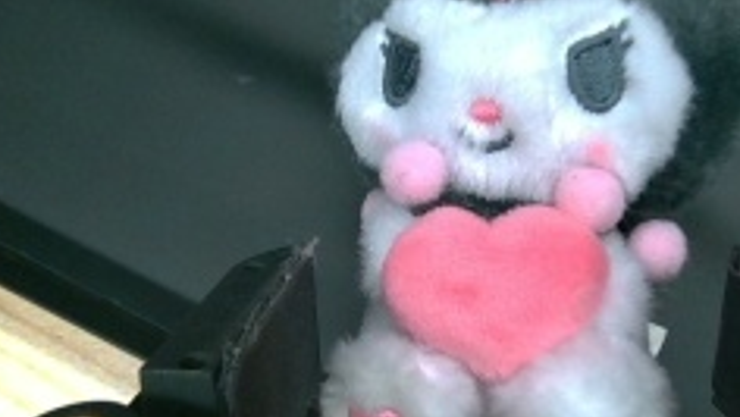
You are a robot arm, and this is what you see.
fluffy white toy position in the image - <506, 208>
